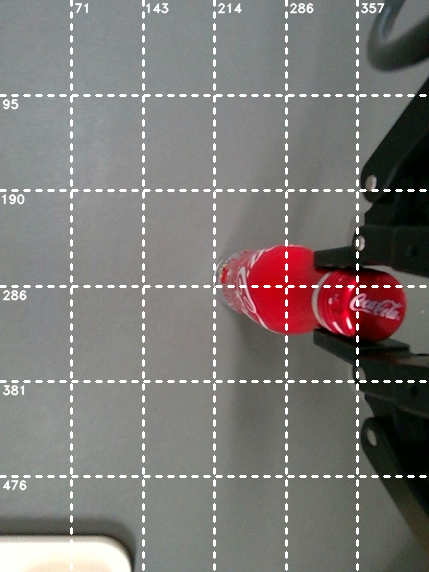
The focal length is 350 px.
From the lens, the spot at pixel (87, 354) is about 287 mm away.
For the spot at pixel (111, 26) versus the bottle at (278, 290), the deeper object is the spot at pixel (111, 26).
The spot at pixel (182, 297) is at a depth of 296 mm.
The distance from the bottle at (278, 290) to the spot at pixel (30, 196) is 216 mm.
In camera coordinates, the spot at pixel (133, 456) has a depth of 299 mm.
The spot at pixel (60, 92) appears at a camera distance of 269 mm.
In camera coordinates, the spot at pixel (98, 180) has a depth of 278 mm.
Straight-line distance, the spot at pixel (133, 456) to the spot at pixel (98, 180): 236 mm.
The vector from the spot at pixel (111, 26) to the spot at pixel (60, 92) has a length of 68 mm.
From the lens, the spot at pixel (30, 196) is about 271 mm away.
